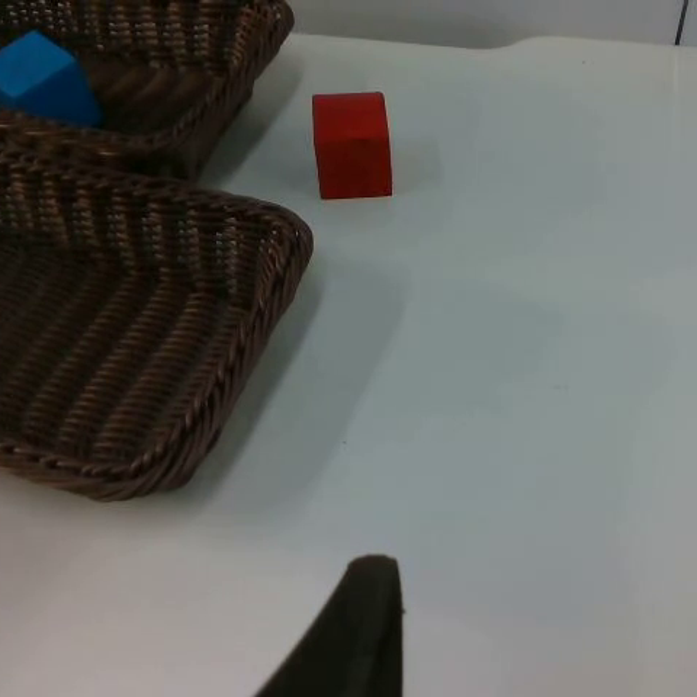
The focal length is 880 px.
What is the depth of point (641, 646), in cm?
39.5
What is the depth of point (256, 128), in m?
0.650
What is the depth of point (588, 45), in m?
0.724
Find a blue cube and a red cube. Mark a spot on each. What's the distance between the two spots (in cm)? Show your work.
Blue cube: at (37, 79), depth ≈ 56.8 cm
Red cube: at (353, 144), depth ≈ 56.4 cm
Gap in the image plane ≈ 20.5 cm
Depth gap = 56.8 - 56.4 = 0.4 cm
Distance = √(gap in the image plane² + depth gap²) = √(20.5² + 0.4²) = 20.5 cm
